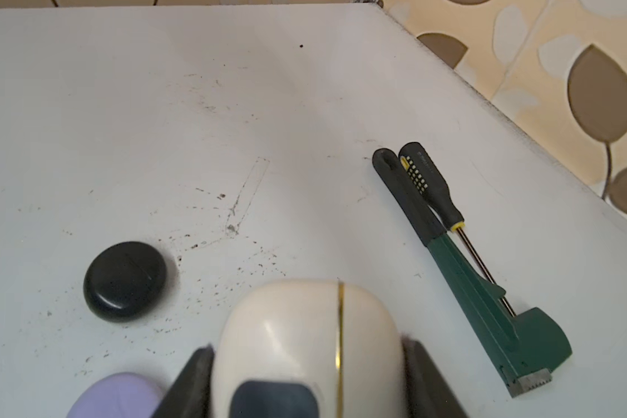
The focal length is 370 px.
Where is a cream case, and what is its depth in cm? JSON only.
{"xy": [302, 407], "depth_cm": 7.2}
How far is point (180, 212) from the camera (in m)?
0.30
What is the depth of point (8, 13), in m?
0.43
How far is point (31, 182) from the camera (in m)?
0.29
